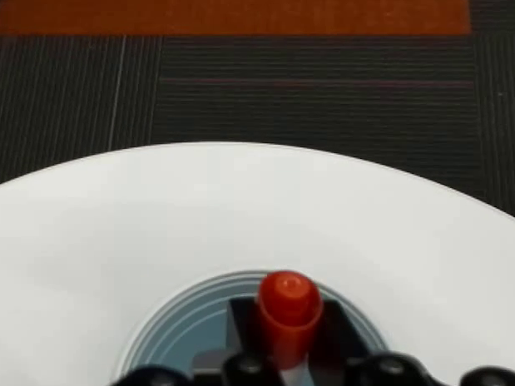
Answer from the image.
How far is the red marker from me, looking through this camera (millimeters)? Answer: Approximately 152mm.
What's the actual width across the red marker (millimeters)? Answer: Approximately 13mm.
